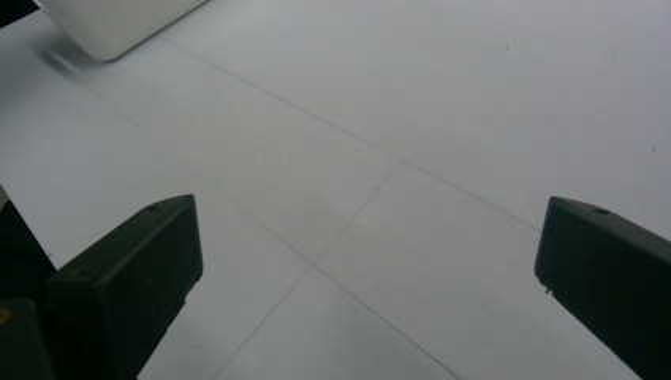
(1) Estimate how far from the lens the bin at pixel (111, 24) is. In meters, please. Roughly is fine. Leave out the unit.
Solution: 0.34
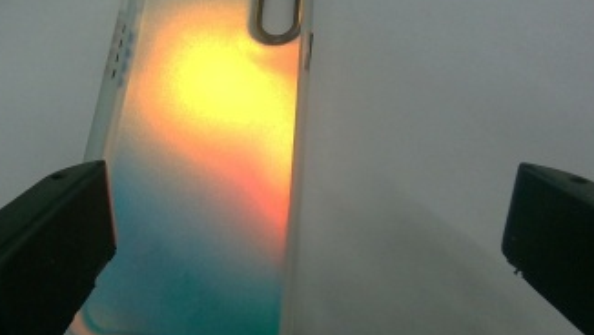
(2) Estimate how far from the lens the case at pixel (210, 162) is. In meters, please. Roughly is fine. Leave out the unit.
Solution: 0.14
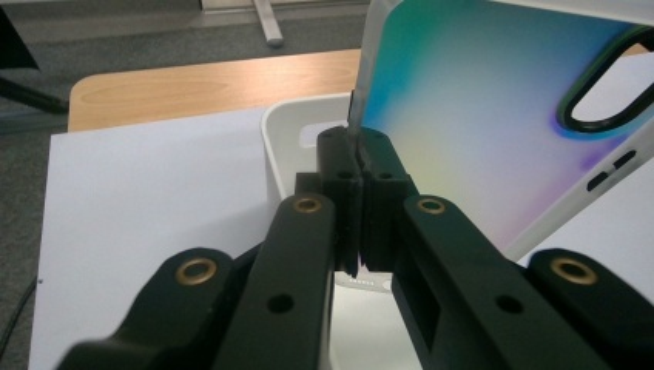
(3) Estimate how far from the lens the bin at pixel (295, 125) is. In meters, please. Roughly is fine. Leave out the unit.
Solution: 0.21
